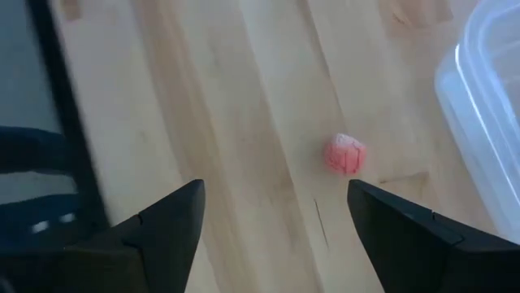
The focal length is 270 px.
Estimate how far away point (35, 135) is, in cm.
20.4
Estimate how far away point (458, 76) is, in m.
0.169
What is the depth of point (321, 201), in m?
0.180
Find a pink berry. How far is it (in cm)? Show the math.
Position in the image: (345, 153)
Endpoints: (326, 148), (363, 160)
Size in pixels = √((363 − 326)² + (160 − 148)²) = 39 px
Actual size ≈ 2.3 cm
Depth = focal length × actual size / size in pixels = 270 × 2.3 / 39 = 15.9 cm
